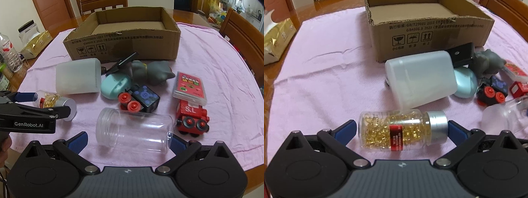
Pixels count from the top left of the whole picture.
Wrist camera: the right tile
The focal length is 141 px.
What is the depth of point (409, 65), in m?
0.159
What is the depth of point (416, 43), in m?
0.221
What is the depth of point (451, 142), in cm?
16.1
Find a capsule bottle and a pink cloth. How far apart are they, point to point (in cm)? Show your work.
Capsule bottle: pixel (402, 131), depth ≈ 12.1 cm
Pink cloth: pixel (319, 59), depth ≈ 24.1 cm
Gap in the image plane ≈ 19.0 cm
Depth gap = 24.1 - 12.1 = 12.0 cm
Total distance = √(gap in the image plane² + depth gap²) = √(19.0² + 12.0²) = 22.5 cm
